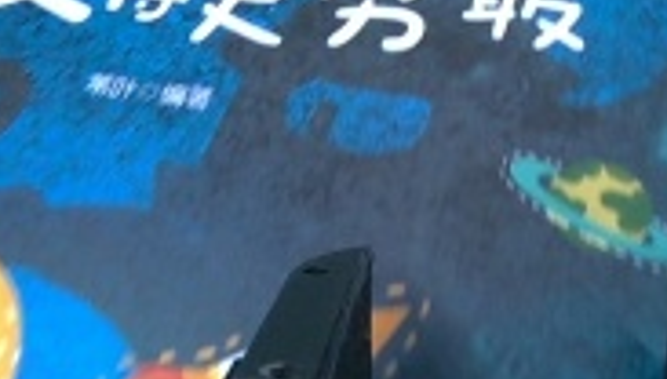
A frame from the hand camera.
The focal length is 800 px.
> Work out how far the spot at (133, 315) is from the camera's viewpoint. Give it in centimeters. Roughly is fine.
about 10 centimeters
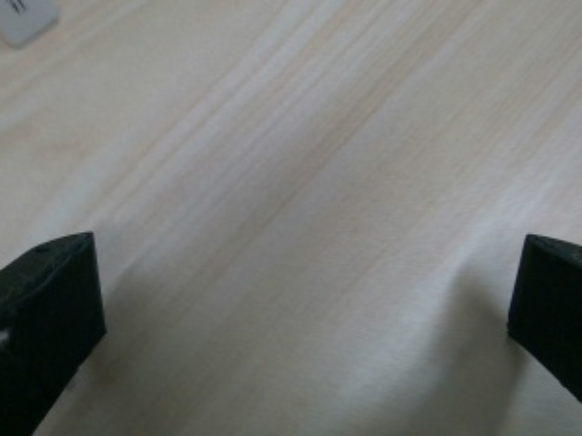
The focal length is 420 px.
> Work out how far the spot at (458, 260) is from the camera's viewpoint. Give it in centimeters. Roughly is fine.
about 11 centimeters
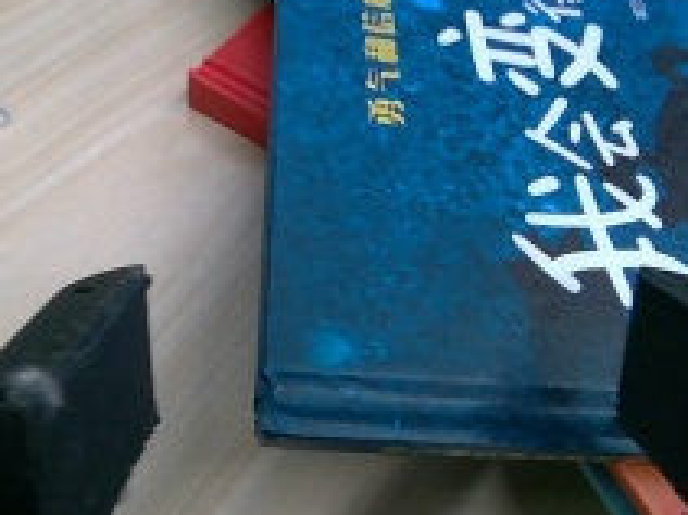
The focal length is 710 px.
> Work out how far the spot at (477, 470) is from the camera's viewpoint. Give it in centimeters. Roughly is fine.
about 15 centimeters
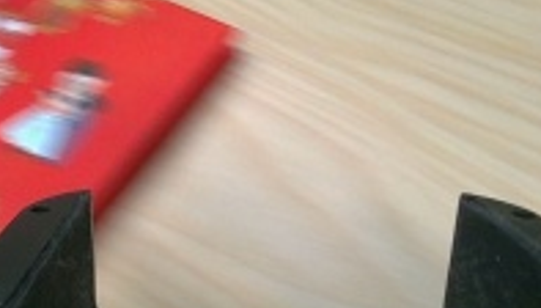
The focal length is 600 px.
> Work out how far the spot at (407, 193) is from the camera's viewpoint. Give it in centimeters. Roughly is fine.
about 14 centimeters
